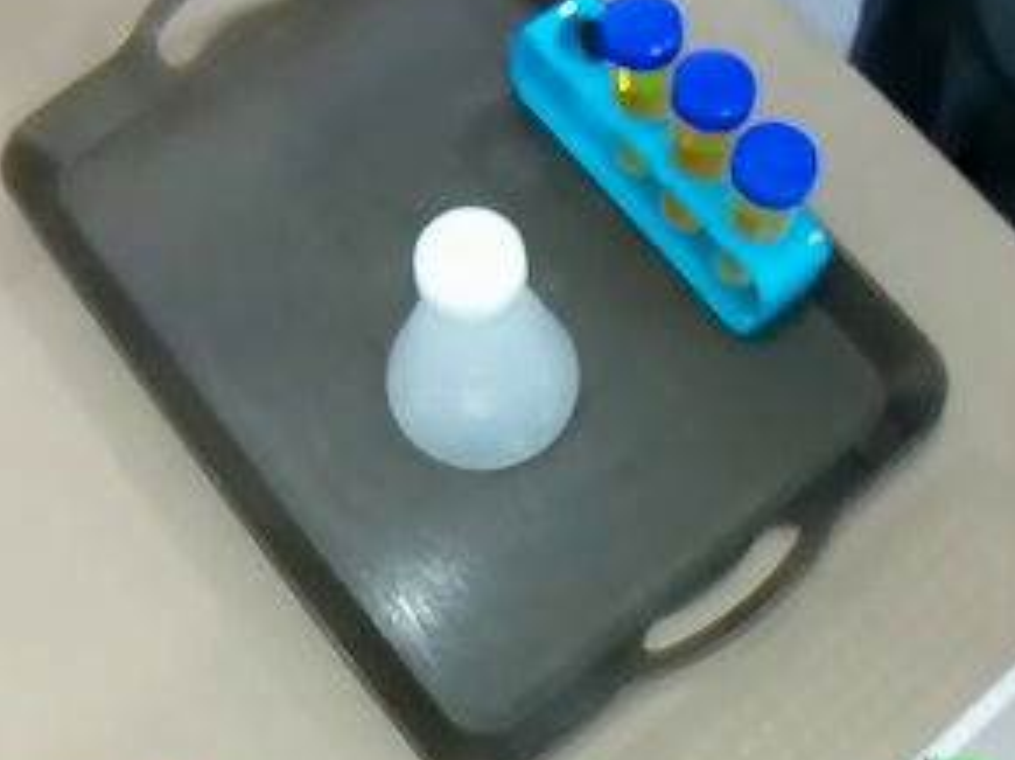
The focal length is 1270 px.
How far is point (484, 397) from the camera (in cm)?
50.9
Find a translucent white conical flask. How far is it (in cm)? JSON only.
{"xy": [477, 358], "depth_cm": 48.6}
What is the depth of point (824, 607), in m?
0.547
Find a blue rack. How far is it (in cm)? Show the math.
Location: (565, 82)
Endpoints: (528, 24), (798, 298)
Apparent size = sqrt((798 - 528)^2 + (298 - 24)^2) = 385 px
Physical size ≈ 17.5 cm
Depth = focal length * physical size / apparent size = 1270 * 17.5 / 385 = 57.7 cm
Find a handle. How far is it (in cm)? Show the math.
Location: (813, 534)
Endpoints: (648, 671), (827, 519)
Apparent size = sqrt((827 - 648)^2 + (671 - 519)^2) = 235 px
Physical size ≈ 10.0 cm
Depth = focal length * physical size / apparent size = 1270 * 10.0 / 235 = 54.0 cm
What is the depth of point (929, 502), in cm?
56.2
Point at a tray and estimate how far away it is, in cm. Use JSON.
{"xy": [229, 201], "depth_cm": 59.3}
